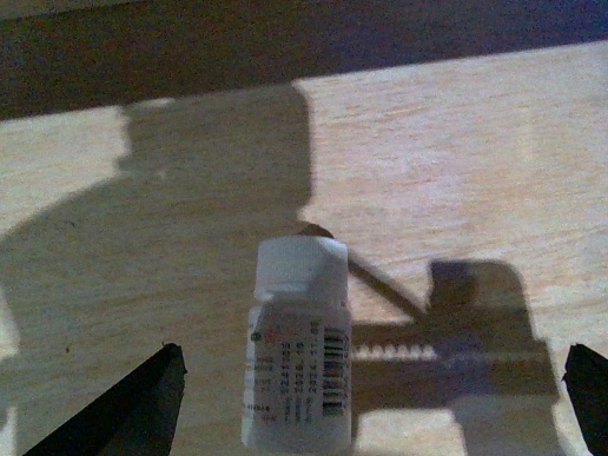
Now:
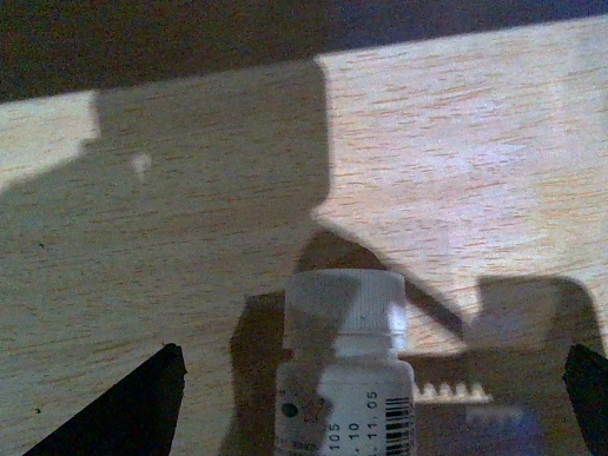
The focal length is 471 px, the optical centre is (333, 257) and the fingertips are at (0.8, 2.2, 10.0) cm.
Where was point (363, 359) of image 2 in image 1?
[310, 300]
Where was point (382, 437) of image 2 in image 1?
[321, 354]
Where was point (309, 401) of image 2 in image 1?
[269, 329]
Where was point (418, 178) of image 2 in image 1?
[367, 176]
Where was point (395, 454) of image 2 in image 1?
[331, 367]
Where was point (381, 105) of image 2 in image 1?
[340, 119]
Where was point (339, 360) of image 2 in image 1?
[292, 301]
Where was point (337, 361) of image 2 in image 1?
[291, 301]
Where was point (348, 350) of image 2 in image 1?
[299, 294]
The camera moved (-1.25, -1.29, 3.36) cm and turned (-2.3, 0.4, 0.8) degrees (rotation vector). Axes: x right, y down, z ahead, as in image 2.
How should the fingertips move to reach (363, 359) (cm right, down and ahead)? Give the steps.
In image 1: (310, 300)
Lens distortion: small
With the camera's turn undone = (310, 300) rotated by (2.3, -0.4, -0.8) degrees = (307, 281)
Shift in y = 281 - 359 = -78 px
Pixels from centre = 281 - 257 = 24 px
Depth = (focal length * move down - pixels from centre * move ahead) / shift = (471 * (-1.29) - 24 * 3.36) / (-78) = (-607.59 - 80.64) / (-78) = -688.23 / (-78) = 8.8 cm
Right of the camera = (x - centre x) * depth / focal length = (363 - 333) * 8.8 / 471 = 0.6 cm
Down from the camera = (y - centre y) * depth / focal length = (359 - 257) * 8.8 / 471 = 1.9 cm
From the fingertips = (right, down, depth) - fingertips = (0.6, 1.9, 8.8) - (0.8, 2.2, 10.0) = (-0.2, -0.3, -1.2) cm
If I closed now, would that point be between the fingertips? yes
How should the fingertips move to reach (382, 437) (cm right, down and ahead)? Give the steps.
In image 1: (321, 354)
Lens distortion: small
With the camera's turn undone = (321, 354) rotated by (2.3, -0.4, -0.8) degrees = (319, 335)
Shift in y = 335 - 437 = -102 px
Pixels from centre = 335 - 257 = 78 px
Depth = (focal length * move down - pixels from centre * move ahead) / shift = (471 * (-1.29) - 78 * 3.36) / (-102) = (-607.59 - 262.08) / (-102) = -869.67 / (-102) = 8.5 cm
Right of the camera = (x - centre x) * depth / focal length = (382 - 333) * 8.5 / 471 = 0.9 cm
Down from the camera = (y - centre y) * depth / focal length = (437 - 257) * 8.5 / 471 = 3.2 cm
From the fingertips = (right, down, depth) - fingertips = (0.9, 3.2, 8.5) - (0.8, 2.2, 10.0) = (0.1, 1.0, -1.5) cm
If I closed now, would that point be between the fingertips? yes
